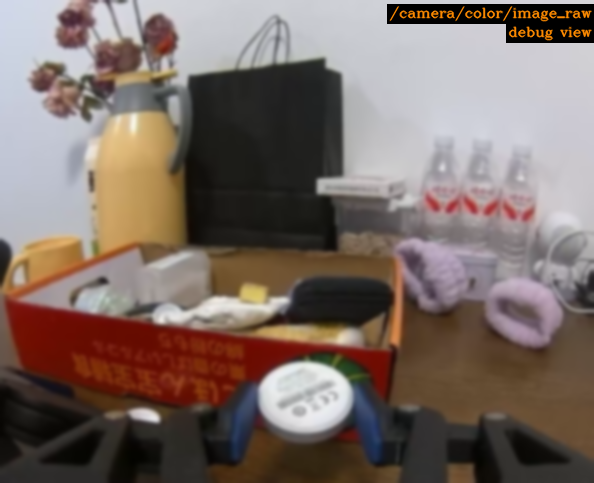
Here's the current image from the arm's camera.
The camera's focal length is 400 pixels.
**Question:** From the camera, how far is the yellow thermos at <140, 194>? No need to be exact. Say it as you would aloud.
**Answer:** fifty-two centimetres

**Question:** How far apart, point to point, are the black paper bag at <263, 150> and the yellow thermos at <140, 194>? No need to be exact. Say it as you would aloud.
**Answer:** nineteen centimetres

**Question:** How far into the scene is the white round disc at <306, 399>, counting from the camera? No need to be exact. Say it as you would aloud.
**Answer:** thirteen centimetres

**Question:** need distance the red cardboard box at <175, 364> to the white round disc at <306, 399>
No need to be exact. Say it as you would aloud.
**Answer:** fourteen centimetres

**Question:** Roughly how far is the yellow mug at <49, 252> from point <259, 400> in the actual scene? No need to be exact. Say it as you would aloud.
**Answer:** forty-six centimetres

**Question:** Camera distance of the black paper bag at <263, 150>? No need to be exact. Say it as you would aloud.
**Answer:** sixty centimetres

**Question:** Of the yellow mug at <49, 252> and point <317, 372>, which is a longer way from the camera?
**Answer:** the yellow mug at <49, 252>

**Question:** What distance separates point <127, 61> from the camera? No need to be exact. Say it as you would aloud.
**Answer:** fifty-five centimetres

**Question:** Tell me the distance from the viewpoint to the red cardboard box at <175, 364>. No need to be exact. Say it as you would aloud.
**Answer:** twenty-four centimetres

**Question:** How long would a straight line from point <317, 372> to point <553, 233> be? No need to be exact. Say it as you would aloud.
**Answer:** fifty-two centimetres

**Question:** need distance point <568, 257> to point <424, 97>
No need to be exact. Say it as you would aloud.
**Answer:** thirty-four centimetres

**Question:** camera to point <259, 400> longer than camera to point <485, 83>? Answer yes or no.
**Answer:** no

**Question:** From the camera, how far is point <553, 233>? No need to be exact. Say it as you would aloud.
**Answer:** fifty-one centimetres

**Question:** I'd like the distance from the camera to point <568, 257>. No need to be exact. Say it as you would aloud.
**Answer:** fifty-one centimetres

